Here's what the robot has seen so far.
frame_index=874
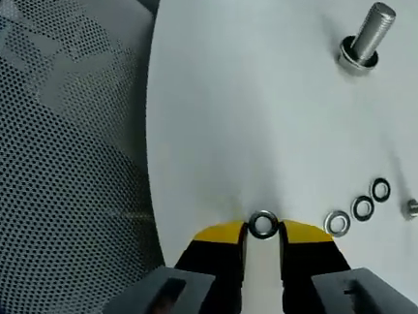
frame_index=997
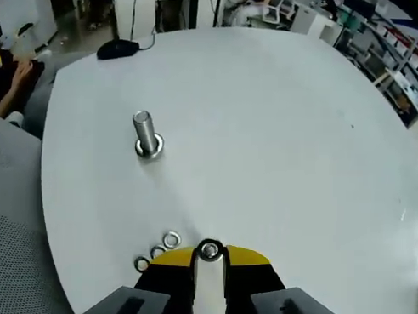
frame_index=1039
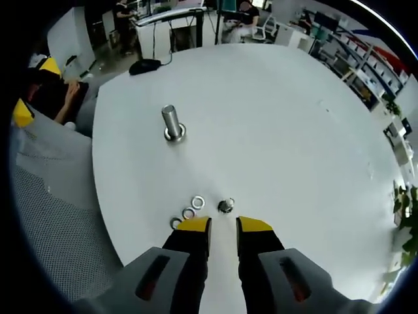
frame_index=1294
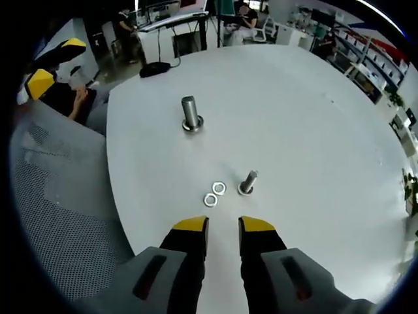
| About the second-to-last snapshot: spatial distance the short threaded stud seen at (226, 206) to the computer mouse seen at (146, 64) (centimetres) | 43.1 |
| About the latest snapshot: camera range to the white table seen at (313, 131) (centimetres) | 23.6 |
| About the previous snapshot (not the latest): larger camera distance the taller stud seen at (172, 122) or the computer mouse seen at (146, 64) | computer mouse |
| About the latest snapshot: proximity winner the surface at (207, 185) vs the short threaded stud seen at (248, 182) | short threaded stud seen at (248, 182) |
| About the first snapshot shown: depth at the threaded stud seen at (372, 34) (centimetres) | 8.9 |
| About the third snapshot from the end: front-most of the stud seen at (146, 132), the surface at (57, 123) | stud seen at (146, 132) |
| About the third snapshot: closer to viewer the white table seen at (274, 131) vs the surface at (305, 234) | surface at (305, 234) |
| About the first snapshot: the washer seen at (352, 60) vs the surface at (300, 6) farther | surface at (300, 6) |
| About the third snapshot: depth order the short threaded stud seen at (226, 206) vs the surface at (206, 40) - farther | surface at (206, 40) |
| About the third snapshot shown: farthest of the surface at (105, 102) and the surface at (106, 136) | surface at (105, 102) |
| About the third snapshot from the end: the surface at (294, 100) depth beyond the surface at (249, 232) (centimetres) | 13.3 |
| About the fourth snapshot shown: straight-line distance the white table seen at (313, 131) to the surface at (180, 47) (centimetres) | 252.3 |
